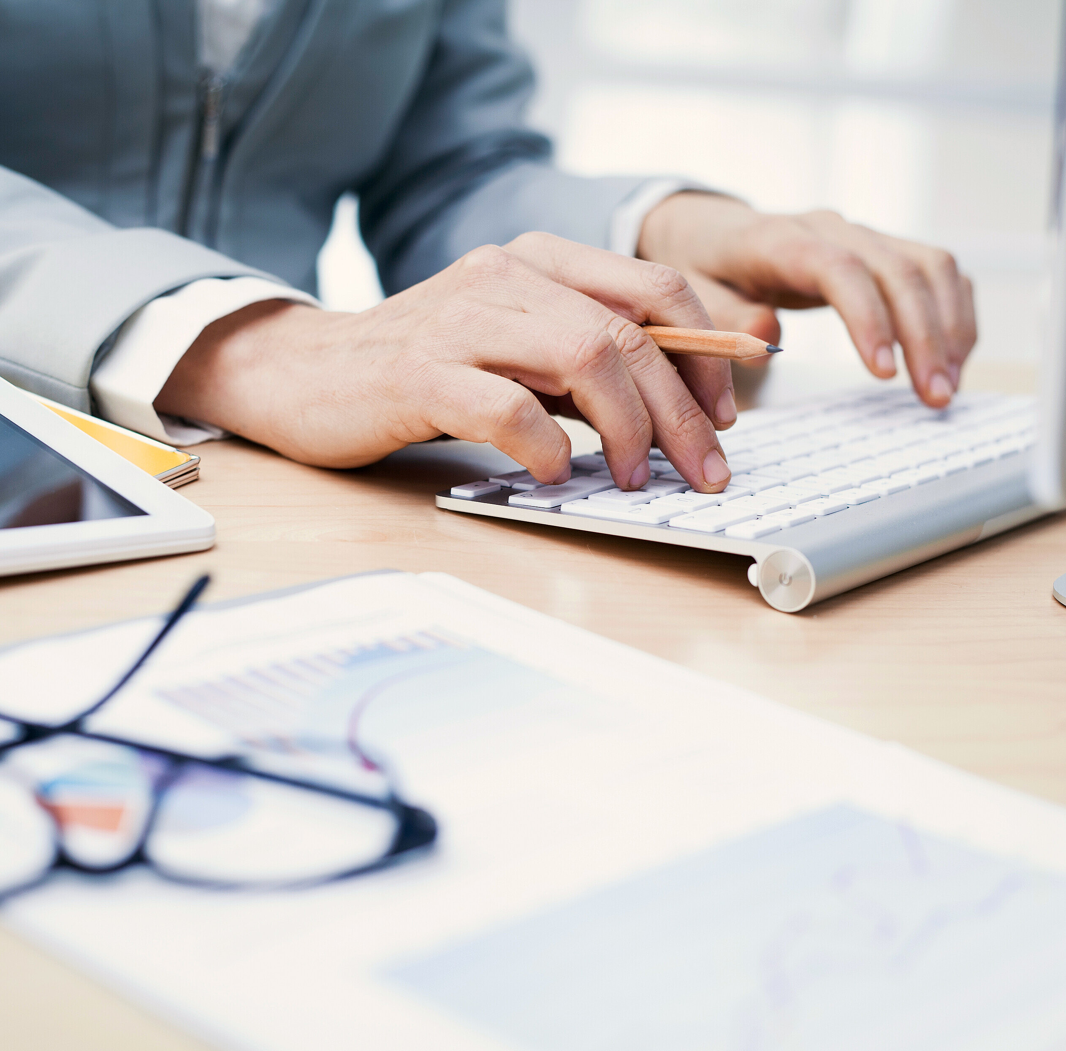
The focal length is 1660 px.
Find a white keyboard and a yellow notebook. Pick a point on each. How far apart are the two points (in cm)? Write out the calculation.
White keyboard: pixel (801, 478), depth ~ 54.4 cm
Yellow notebook: pixel (134, 445), depth ~ 55.0 cm
Offset in the image plane ~ 22.1 cm
Depth offset = 55.0 - 54.4 = 0.6 cm
Distance = sqrt(offset in the image plane**2 + depth offset**2) = sqrt(22.1**2 + 0.6**2) = 22.1 cm
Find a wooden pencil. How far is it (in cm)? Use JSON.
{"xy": [709, 342], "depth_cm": 53.6}
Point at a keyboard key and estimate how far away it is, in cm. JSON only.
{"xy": [619, 512], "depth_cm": 50.5}
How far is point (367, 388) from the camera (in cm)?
55.1
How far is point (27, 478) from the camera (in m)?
0.495
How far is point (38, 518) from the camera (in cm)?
47.9
